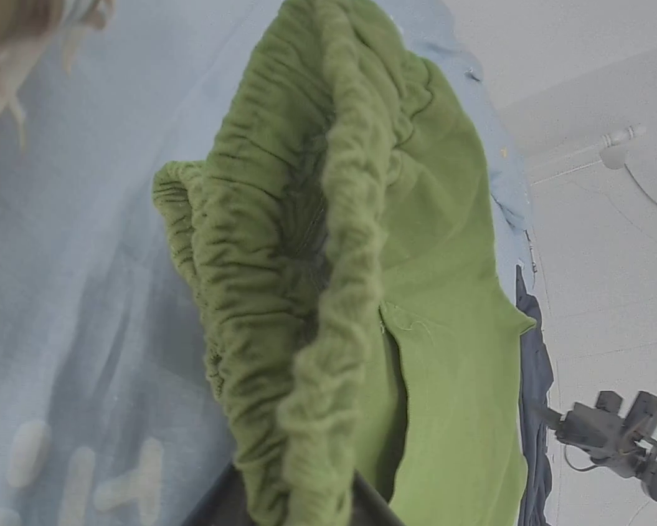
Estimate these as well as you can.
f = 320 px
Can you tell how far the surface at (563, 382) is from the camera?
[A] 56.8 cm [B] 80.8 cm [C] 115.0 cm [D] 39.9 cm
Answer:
[B]
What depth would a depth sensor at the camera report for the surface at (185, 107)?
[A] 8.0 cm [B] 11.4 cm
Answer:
[B]
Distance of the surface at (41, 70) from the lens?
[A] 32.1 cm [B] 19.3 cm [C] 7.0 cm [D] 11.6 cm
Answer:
[C]
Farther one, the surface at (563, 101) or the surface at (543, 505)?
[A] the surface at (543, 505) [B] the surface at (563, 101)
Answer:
[B]
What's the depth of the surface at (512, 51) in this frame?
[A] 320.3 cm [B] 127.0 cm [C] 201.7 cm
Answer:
[B]
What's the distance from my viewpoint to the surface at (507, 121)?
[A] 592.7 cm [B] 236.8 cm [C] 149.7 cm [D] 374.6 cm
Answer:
[C]
